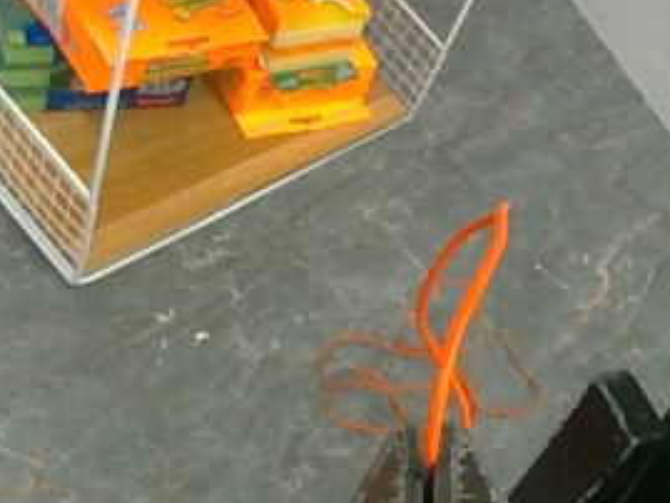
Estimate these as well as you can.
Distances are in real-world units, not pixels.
The Euclidean distance from the spot at (61, 1) to the spot at (240, 26) measures 98 mm.
The spot at (61, 1) lies at roughly 563 mm from the camera.
Seen from the camera, the spot at (549, 314) lies at a depth of 699 mm.
The picture puts the spot at (611, 51) at a depth of 946 mm.
Between the spot at (519, 100) and the spot at (240, 26), the greater distance from the camera belongs to the spot at (519, 100).
